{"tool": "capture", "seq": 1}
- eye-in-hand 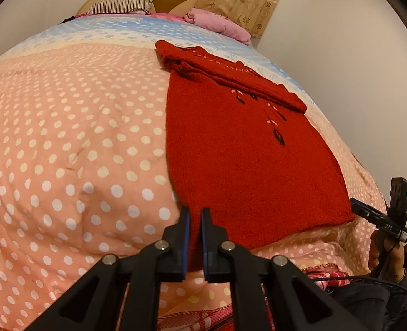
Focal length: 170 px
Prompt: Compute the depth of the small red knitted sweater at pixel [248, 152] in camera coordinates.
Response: 7.1 in

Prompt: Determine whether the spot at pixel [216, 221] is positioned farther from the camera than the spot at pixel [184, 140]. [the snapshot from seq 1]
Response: Nope

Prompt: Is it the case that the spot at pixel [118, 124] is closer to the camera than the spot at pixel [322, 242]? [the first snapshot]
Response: Yep

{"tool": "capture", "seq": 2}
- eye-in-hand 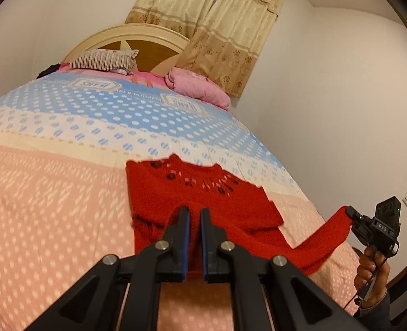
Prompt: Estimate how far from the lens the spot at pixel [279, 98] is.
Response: 74.8 in

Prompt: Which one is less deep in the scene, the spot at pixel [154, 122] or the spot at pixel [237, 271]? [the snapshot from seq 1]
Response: The spot at pixel [237, 271]

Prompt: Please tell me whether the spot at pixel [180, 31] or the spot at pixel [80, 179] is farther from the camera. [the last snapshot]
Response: The spot at pixel [180, 31]

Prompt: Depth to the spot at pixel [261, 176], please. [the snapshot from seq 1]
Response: 6.5 in

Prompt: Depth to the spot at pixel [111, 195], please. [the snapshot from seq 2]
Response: 11.2 in

